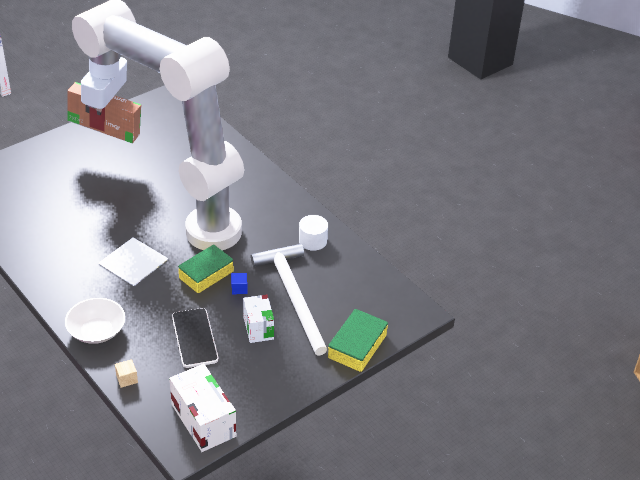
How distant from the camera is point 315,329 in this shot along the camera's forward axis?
221.1 cm

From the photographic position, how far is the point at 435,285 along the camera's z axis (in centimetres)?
361.3

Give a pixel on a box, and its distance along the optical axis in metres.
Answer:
(203, 407), 1.993 metres

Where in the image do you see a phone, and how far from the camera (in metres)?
(194, 338), 2.205 metres

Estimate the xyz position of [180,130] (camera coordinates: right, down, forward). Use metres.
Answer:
(-0.334, -0.262, 2.701)

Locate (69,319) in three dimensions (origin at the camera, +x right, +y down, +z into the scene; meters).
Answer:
(-0.490, 0.156, 2.205)

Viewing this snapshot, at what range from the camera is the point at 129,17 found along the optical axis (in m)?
2.344

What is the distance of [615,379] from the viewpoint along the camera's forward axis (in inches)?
131.92

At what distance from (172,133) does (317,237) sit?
524 mm

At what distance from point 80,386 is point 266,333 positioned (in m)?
1.231

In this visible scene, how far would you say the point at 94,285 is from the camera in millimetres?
2312

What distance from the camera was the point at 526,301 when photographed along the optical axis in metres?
3.575

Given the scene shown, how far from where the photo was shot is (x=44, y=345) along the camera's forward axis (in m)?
3.367

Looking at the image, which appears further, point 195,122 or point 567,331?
point 567,331

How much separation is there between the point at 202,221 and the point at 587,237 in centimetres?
183.5

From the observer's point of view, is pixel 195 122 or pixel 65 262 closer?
pixel 195 122

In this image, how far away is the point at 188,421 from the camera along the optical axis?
2026 millimetres

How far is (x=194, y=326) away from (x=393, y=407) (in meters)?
1.157
